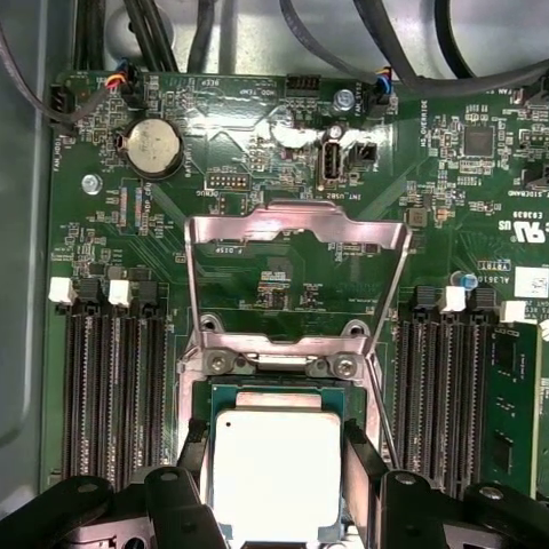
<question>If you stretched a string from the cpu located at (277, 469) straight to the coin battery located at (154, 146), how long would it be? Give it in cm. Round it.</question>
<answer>12 cm or so.</answer>
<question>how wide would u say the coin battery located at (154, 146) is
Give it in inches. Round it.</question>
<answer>1 in, roughly.</answer>
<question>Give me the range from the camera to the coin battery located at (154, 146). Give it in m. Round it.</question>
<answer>I'd say 0.17 m.</answer>
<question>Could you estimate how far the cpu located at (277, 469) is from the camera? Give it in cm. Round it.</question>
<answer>I'd estimate 15 cm.</answer>
